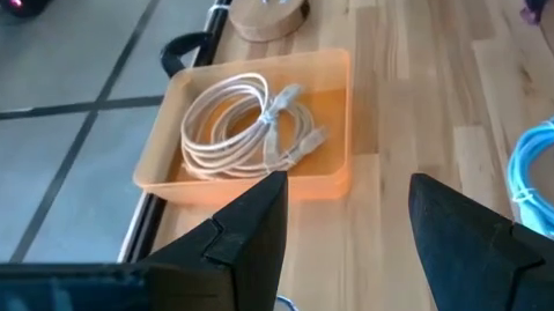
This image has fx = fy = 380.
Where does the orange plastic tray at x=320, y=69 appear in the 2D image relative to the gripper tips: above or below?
above
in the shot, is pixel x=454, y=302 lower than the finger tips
yes
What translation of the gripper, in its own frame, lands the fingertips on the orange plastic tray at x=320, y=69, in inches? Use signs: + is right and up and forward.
(-0.3, -1.6, 16.4)
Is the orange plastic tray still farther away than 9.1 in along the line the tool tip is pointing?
yes
